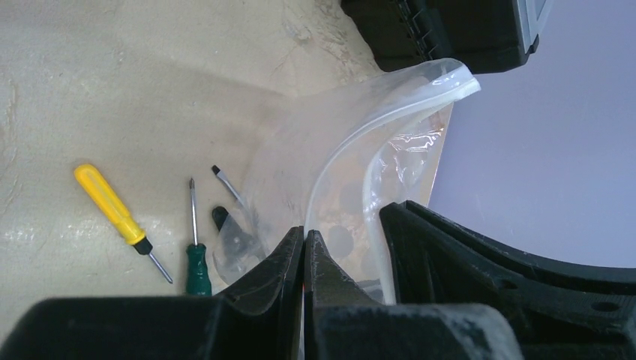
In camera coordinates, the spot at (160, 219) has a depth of 13 in.
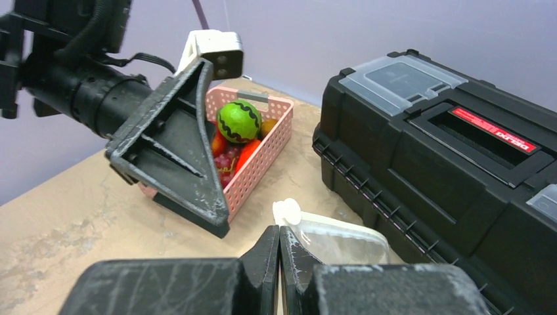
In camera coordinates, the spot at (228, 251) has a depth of 18 in.
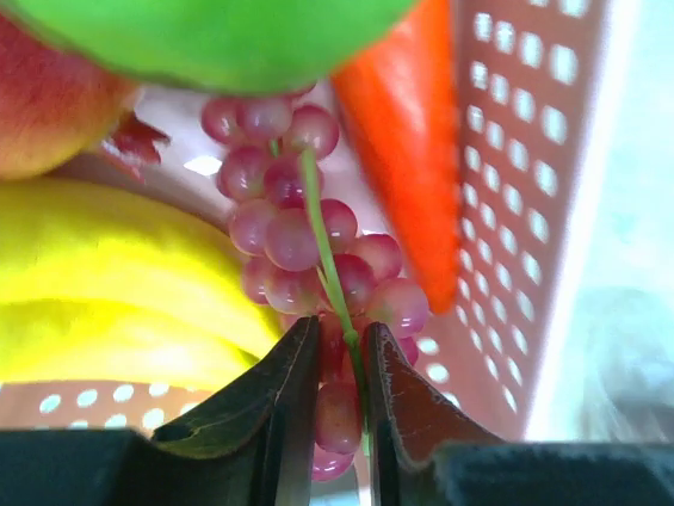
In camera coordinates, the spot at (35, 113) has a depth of 4 in.
